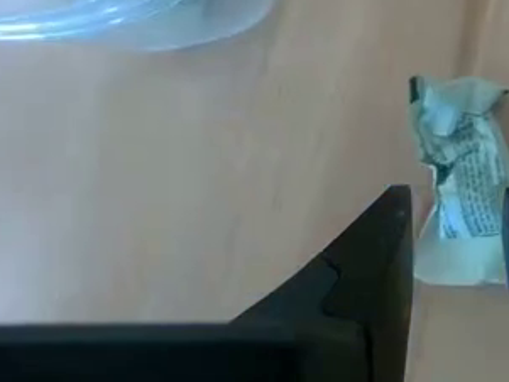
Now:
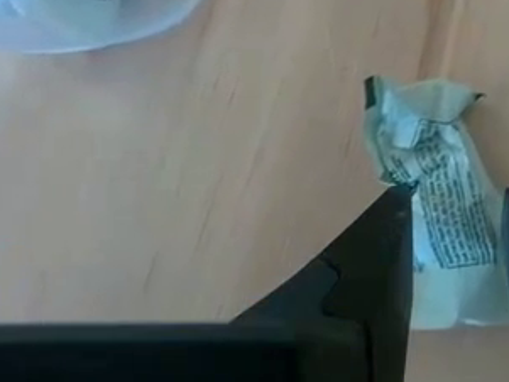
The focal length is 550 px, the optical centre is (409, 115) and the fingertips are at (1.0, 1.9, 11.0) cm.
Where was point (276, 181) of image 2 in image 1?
[335, 162]
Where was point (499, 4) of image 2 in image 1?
out of view
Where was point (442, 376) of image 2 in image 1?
[466, 334]
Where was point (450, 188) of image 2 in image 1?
[480, 170]
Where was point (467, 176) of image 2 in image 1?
[495, 161]
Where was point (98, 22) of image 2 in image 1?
[187, 24]
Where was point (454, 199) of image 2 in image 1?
[483, 179]
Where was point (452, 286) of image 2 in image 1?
[480, 252]
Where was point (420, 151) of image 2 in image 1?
[455, 138]
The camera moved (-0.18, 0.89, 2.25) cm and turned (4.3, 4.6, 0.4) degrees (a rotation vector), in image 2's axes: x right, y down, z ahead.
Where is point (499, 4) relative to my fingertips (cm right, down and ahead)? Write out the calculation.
Same point in image 1: out of view, so can't triangulate
Depth by eye ~ 13.2 cm
Right of the camera = (x - centre x) * depth / focal length = (499 - 409) * 13.2 / 550 = 2.2 cm
Down from the camera = (y - centre y) * depth / focal length = (4 - 115) * 13.2 / 550 = -2.7 cm
Offset = (right, down, depth) - fingertips = (2.2, -2.7, 13.2) - (1.0, 1.9, 11.0) = (1.2, -4.6, 2.2) cm
Between the fingers? no
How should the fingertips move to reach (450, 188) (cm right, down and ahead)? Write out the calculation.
Same point in image 1: (480, 170)
Lens distortion: small
With the camera's turn undone = (480, 170) rotated by (-4.3, -4.6, -0.4) degrees = (436, 211)
Shift in y = 211 - 188 = 23 px
Pixels from centre = 211 - 115 = 96 px
Depth = (focal length * move down - pixels from centre * move ahead) / shift = (550 * 0.89 - 96 * 2.25) / 23 = (489.5 - 216) / 23 = 273.5 / 23 = 11.9 cm
Right of the camera = (x - centre x) * depth / focal length = (450 - 409) * 11.9 / 550 = 0.9 cm
Down from the camera = (y - centre y) * depth / focal length = (188 - 115) * 11.9 / 550 = 1.6 cm
Offset = (right, down, depth) - fingertips = (0.9, 1.6, 11.9) - (1.0, 1.9, 11.0) = (-0.1, -0.3, 0.9) cm
Between the fingers? maybe
